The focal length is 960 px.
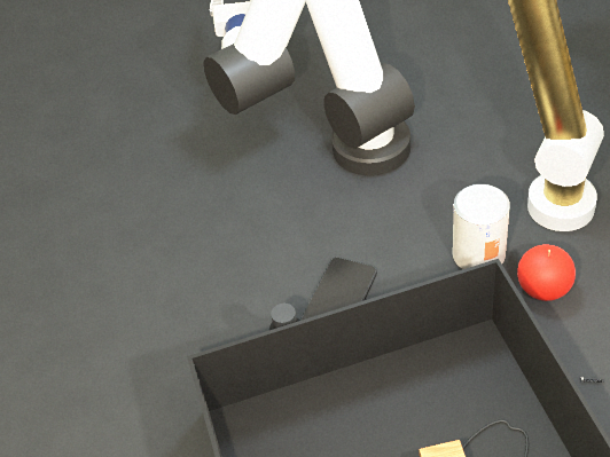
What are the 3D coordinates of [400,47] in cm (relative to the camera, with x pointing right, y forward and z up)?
(16.9, 168.6, 32.1)

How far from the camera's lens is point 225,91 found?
1.416 metres

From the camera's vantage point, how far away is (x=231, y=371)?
3.834ft

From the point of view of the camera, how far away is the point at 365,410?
1.191m

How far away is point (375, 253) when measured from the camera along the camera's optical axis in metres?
1.367

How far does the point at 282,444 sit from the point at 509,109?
27.40 inches

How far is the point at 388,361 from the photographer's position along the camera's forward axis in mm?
1237

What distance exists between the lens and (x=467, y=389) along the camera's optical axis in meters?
1.196

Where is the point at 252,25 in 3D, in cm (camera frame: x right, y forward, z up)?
(-7.5, 137.5, 29.2)

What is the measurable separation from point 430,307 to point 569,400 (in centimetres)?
21.4

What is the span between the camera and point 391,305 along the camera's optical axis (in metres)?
1.175

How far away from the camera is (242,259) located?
4.543 ft

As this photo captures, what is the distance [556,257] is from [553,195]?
0.132m

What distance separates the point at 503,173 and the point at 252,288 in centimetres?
42.6
